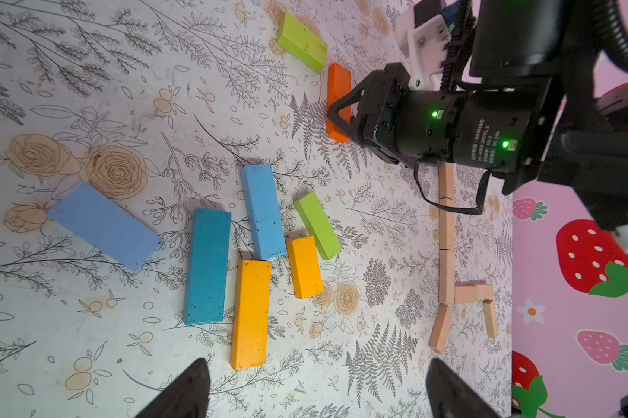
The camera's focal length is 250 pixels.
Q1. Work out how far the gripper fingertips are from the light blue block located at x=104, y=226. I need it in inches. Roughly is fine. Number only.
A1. 7

